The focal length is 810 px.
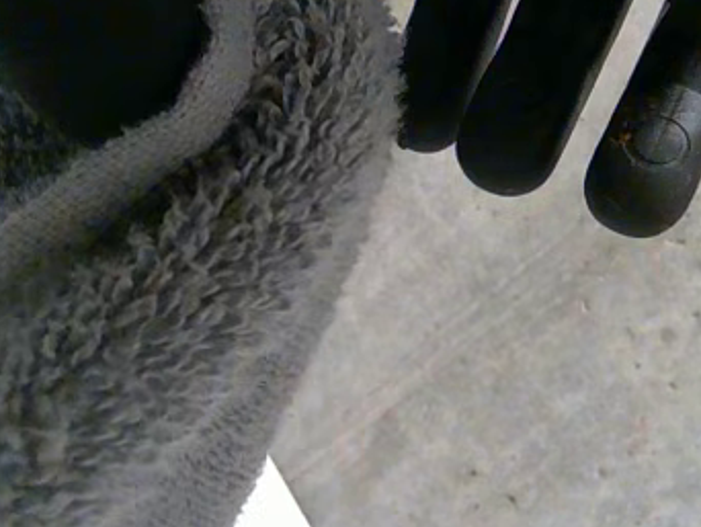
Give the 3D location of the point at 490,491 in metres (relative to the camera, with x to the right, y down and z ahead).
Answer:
(0.119, 0.191, 0.688)

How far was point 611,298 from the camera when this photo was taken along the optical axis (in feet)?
2.212

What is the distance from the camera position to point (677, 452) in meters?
0.631

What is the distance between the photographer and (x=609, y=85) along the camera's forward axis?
2.316 ft

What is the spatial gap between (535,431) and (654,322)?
134 millimetres

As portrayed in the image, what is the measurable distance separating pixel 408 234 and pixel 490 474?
228mm

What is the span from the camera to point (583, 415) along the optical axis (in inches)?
26.28

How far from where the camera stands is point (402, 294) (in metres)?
0.756

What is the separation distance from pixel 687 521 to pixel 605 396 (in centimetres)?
11.1

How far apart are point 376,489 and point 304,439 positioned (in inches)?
3.34

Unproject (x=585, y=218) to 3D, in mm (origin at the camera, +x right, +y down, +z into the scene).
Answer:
(205, -40, 696)

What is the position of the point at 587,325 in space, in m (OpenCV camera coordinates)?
(0.200, 0.052, 0.679)

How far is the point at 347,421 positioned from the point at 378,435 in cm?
3.3

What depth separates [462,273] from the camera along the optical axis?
73.5cm

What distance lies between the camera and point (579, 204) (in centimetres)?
70.0

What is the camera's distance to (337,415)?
0.762m

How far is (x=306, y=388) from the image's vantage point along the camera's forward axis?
781 millimetres
